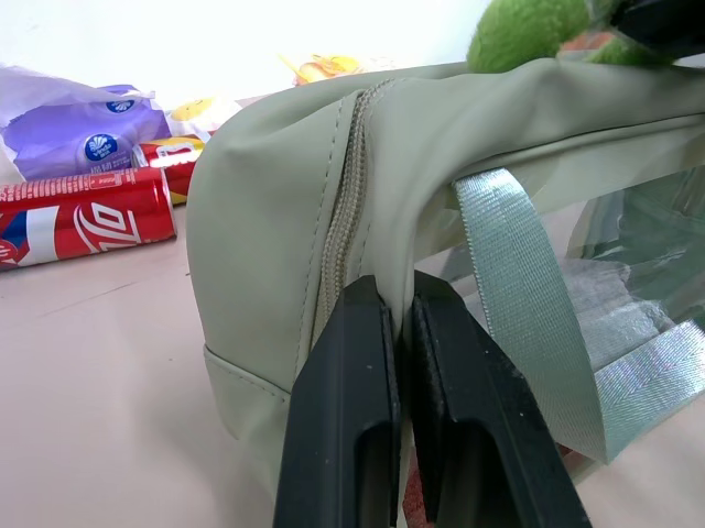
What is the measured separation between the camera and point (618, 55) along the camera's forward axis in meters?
0.136

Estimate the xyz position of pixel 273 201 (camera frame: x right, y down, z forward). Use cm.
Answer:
(-2.1, -1.7, 11.6)

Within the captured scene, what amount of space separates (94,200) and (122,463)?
0.601 ft

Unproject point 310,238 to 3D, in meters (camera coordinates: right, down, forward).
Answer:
(-0.011, -0.007, 0.111)

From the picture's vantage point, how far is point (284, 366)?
12.7 cm

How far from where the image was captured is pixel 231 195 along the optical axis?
0.123 metres

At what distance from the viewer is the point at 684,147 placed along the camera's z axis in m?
0.144

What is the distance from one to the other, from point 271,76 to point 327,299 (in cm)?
69.7

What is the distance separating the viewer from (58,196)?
0.942ft

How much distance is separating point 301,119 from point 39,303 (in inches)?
9.78

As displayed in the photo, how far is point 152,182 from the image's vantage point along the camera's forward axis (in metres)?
0.308

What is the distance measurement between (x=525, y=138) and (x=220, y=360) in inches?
4.54

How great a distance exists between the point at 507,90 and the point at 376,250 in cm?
5.4

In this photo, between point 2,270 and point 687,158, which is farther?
point 2,270

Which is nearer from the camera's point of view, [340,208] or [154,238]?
[340,208]

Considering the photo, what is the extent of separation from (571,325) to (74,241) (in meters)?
0.311

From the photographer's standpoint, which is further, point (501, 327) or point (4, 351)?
point (4, 351)

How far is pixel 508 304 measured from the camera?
0.101 m

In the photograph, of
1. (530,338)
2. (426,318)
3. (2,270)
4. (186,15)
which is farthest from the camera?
(186,15)

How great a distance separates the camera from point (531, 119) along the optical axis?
0.366 ft

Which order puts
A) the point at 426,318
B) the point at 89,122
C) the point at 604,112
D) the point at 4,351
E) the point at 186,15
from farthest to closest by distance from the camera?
the point at 186,15, the point at 89,122, the point at 4,351, the point at 604,112, the point at 426,318

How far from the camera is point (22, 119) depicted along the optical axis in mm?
350

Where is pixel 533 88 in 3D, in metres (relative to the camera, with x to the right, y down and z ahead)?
(0.046, -0.045, 0.111)
